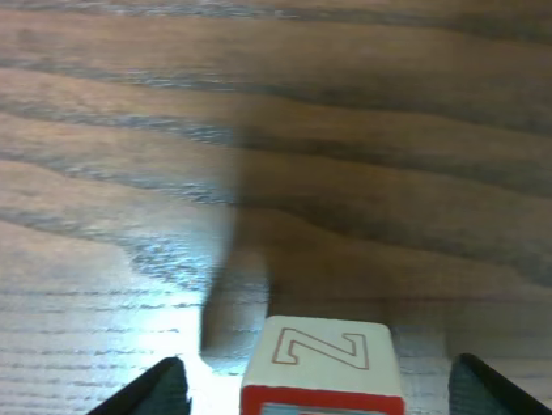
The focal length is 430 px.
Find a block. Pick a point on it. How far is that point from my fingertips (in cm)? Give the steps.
Where the fingertips would meet: pixel (311, 389), depth: about 9.5 cm
Block: pixel (323, 407), depth: about 7.4 cm
Ahead = object depth - fingertip depth = 7.4 - 9.5 = -2.1 cm
Right of the fingertips: about 0.2 cm
Down from the fingertips: about -0.5 cm
Total distance = sqrt(ahead^2 + right^2 + down^2) = sqrt((-2.1)^2 + 0.2^2 + (-0.5)^2) = 2.2 cm
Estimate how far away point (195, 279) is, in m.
0.103
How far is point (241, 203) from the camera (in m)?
0.099
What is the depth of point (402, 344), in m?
0.103
